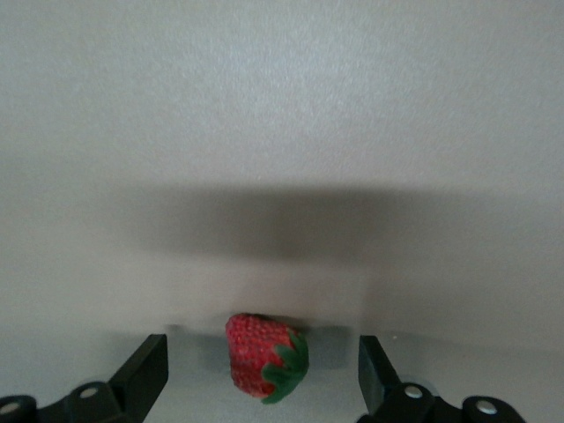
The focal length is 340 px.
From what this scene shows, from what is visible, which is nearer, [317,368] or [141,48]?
[141,48]

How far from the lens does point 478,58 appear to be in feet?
0.394

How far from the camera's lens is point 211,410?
0.515 feet

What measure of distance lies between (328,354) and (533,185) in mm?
105

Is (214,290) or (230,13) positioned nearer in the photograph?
(230,13)

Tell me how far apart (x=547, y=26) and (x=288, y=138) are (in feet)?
0.317

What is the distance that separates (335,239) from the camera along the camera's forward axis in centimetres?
13.7

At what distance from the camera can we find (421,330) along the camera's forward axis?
14.2 centimetres

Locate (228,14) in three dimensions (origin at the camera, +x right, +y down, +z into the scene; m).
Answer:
(-0.020, -0.073, 0.123)

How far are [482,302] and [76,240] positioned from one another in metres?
0.172

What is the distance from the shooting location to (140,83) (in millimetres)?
131

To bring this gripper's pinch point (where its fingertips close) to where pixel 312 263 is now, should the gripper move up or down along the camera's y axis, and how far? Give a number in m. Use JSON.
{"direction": "up", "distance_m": 0.043}

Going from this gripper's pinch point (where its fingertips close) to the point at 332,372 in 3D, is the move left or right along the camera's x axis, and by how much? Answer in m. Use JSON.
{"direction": "right", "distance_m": 0.031}

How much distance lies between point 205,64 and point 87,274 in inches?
4.02

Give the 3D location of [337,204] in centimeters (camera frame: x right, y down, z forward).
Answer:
(2.1, -0.4, 13.4)

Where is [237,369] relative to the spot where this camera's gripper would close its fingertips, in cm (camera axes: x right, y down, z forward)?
(-0.8, -0.2, -3.1)

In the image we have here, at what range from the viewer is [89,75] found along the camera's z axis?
0.431ft

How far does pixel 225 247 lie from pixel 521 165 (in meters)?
0.118

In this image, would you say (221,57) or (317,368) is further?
(317,368)

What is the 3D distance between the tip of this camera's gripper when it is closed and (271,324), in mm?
31

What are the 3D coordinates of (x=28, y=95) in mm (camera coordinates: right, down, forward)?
(-102, -48, 135)

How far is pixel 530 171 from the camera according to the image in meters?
0.127

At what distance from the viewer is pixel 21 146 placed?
13.9cm

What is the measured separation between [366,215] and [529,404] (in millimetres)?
109

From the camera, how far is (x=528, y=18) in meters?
0.117
